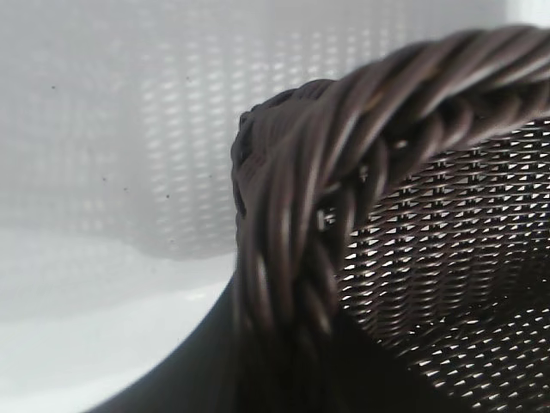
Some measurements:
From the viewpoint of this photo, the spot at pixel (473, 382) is 8.0in away.
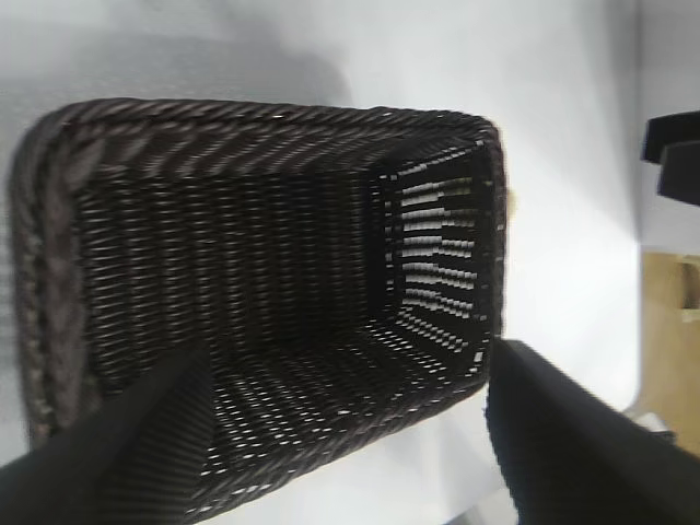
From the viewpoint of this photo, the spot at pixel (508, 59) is 20.2in away.
